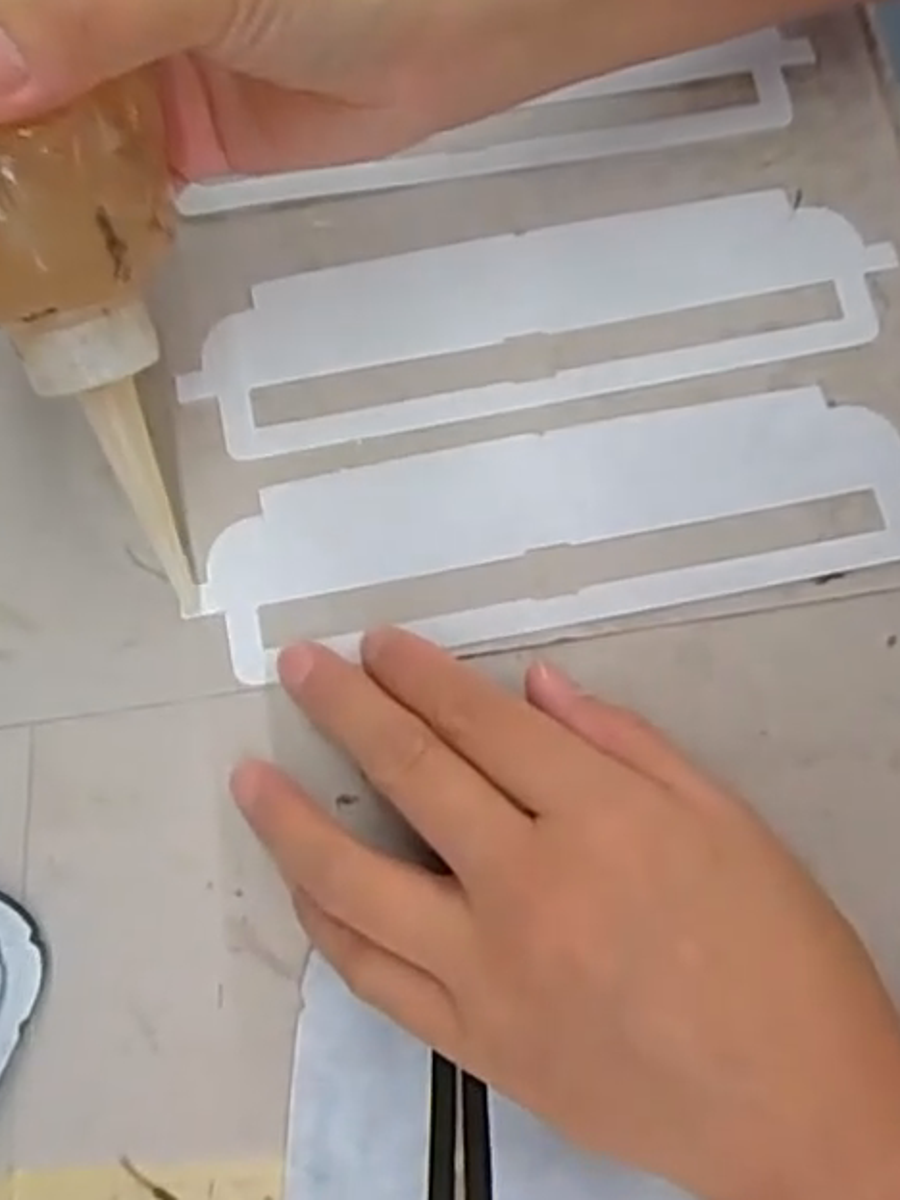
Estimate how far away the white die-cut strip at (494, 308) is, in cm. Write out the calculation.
Opposite edges: (178, 386), (892, 251)
True span ≈ 19.8 cm
Span in pixels = √((892 − 178)² + (386 − 251)²) = 727 px
Focal length ≈ 1140 px
Depth = focal length × true span ÷ span in pixels = 1140 × 19.8 ÷ 727 = 31.0 cm
